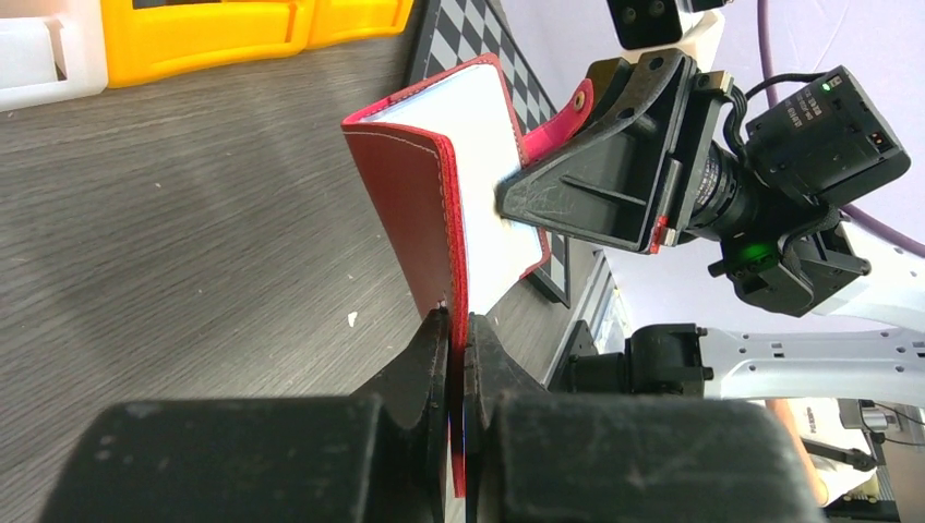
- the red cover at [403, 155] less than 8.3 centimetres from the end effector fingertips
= Yes.
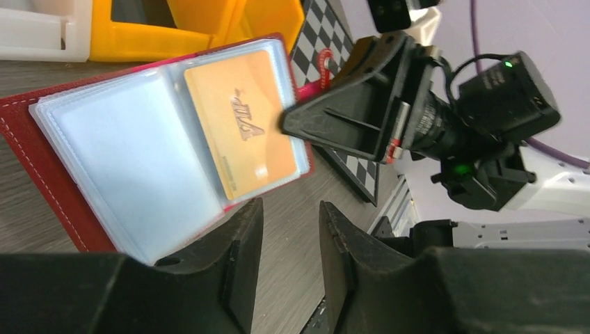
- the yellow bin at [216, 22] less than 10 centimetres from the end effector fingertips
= No.
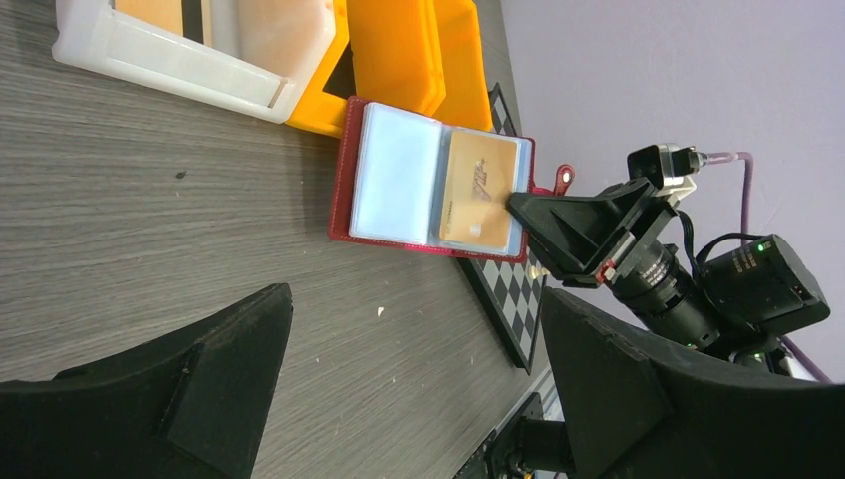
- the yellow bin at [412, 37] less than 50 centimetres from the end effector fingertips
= Yes.
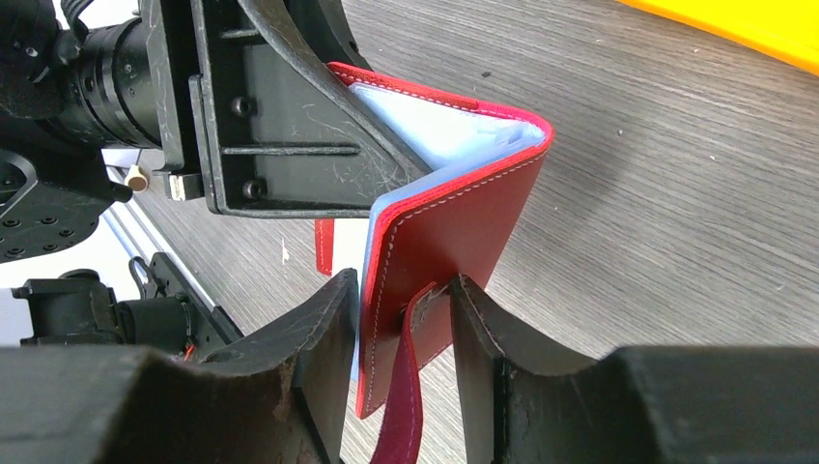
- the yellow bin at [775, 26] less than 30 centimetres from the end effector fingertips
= Yes.
